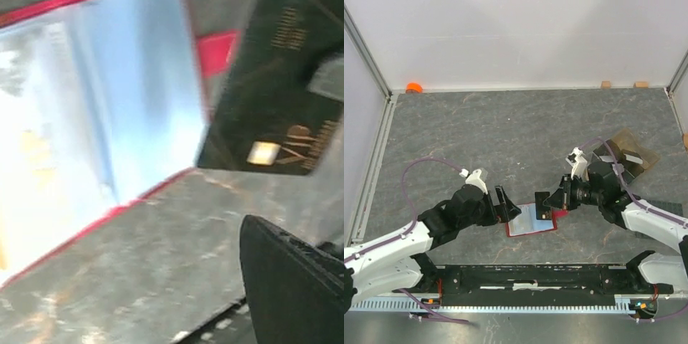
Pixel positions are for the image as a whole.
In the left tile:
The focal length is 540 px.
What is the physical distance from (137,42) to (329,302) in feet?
0.570

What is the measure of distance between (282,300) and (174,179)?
0.174 m

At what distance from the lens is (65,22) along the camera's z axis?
0.711 feet

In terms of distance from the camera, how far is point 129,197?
258 mm

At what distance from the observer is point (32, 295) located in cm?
23.4

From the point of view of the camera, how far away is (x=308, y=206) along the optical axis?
40.2cm

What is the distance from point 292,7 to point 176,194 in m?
0.133

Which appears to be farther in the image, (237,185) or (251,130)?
(237,185)

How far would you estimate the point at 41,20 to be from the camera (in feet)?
0.682

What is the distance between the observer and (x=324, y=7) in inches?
7.45

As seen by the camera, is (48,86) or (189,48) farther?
(189,48)

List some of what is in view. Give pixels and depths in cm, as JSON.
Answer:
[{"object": "card holder", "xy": [53, 130], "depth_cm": 21.8}, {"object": "dark card", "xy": [282, 76], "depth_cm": 20.3}]

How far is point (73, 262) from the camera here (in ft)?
0.817

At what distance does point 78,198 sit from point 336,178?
0.831ft

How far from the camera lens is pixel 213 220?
322mm

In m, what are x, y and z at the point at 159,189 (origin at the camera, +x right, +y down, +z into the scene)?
(-0.008, 0.009, 0.285)

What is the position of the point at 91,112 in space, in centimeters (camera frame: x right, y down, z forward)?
(-3.6, -2.6, 23.2)

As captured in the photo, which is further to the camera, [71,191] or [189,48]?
[189,48]
